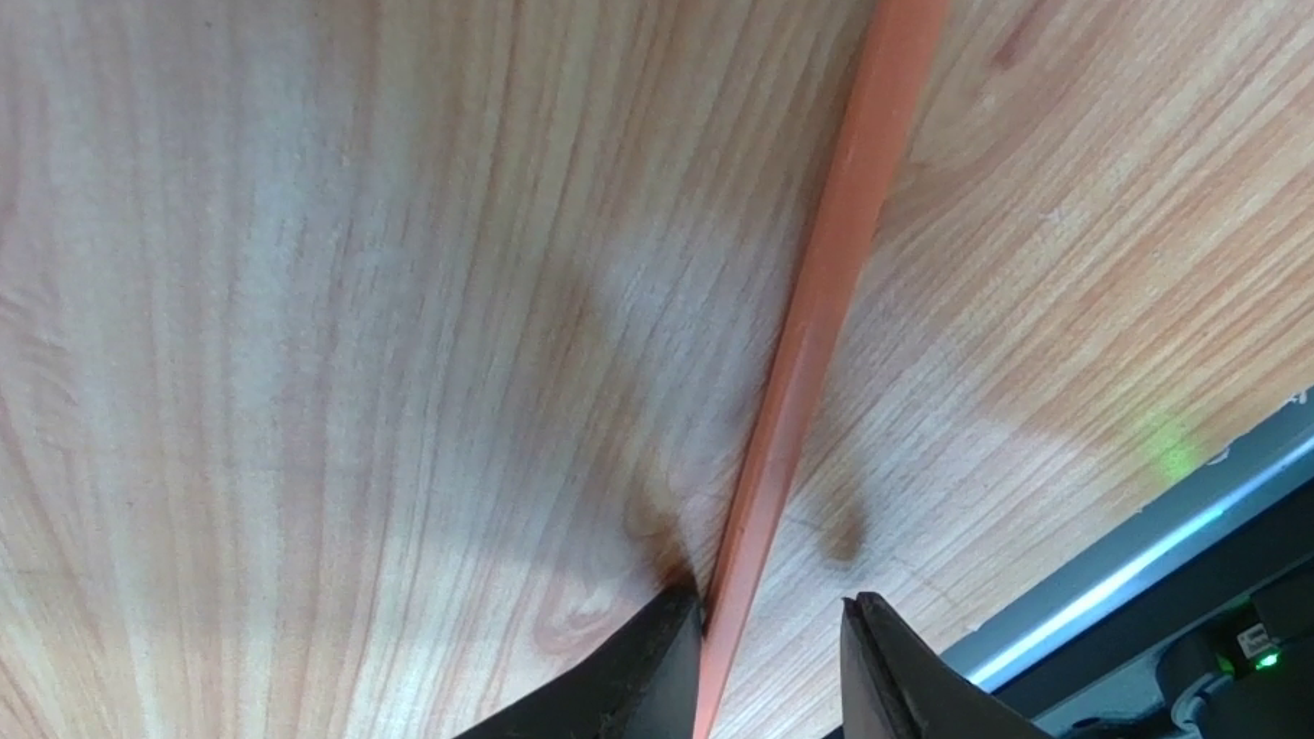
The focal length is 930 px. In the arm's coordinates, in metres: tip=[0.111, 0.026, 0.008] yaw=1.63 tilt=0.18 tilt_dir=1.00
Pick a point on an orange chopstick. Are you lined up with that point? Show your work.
Orange chopstick: pixel (819, 339)
Where the gripper would land: (761, 594)
Offset right in the image ≈ 0.007 m
Offset up in the image ≈ 0.060 m
Image right, in the arm's axes = (cos(yaw), sin(yaw)) = (cos(1.63), sin(1.63)) = (-0.059, 0.998)
Image up, in the arm's axes = (-sin(yaw), cos(yaw)) = (-0.998, -0.059)
Move = offset right × image right + offset up × image up = 0.007 × (-0.059, 0.998) + 0.060 × (-0.998, -0.059) = (-0.060, 0.003) m
Goal = tip + move = (0.111, 0.026) + (-0.060, 0.003) = (0.051, 0.029) m
Length of the move = √((-0.060)² + 0.003²) = 0.060 m
Lined up (within 0.02 m)? 0.060 ≥ 0.02, so no
